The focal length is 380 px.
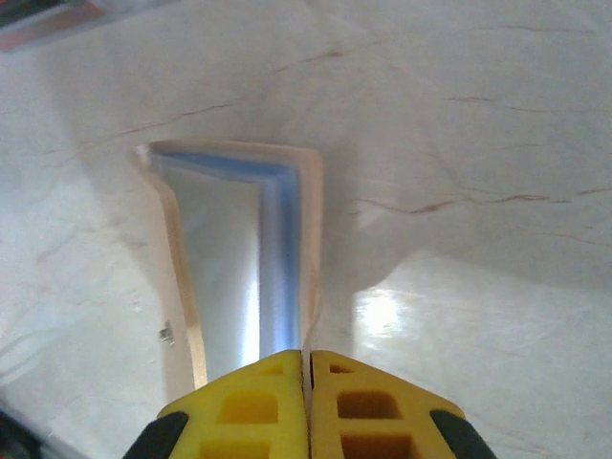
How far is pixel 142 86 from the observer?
0.495 feet

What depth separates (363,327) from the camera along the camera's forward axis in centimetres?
13.4

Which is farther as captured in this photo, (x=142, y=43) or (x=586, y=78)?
(x=142, y=43)

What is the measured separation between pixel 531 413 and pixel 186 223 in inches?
5.61

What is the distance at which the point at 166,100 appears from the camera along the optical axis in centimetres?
14.7

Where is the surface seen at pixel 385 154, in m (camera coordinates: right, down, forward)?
(0.025, -0.023, 0.113)

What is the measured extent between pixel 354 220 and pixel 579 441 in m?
0.093

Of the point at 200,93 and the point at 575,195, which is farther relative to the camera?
the point at 200,93

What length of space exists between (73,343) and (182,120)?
18.6 centimetres

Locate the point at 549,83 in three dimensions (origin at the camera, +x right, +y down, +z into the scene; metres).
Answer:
(0.059, -0.035, 0.089)

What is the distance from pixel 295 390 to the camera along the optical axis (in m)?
0.070

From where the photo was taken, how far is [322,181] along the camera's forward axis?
12.5 cm

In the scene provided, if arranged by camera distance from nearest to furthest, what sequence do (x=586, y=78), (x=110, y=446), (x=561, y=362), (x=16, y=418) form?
(x=586, y=78)
(x=561, y=362)
(x=110, y=446)
(x=16, y=418)

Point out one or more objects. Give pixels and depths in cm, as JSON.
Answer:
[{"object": "card holder", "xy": [313, 239], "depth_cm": 13.3}]

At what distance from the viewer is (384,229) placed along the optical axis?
0.120m

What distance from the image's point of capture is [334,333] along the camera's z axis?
141 millimetres

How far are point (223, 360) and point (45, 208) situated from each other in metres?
0.138

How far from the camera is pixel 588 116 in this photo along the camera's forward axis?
0.287 ft
